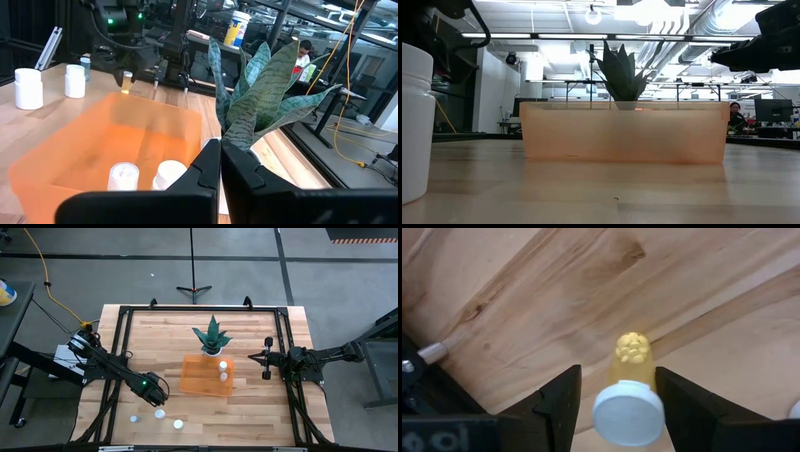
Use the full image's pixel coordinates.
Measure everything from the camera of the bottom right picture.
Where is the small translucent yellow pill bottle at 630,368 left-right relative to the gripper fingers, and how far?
About 0.3 centimetres right, I think.
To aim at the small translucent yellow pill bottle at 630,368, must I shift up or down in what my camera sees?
Move the hand up.
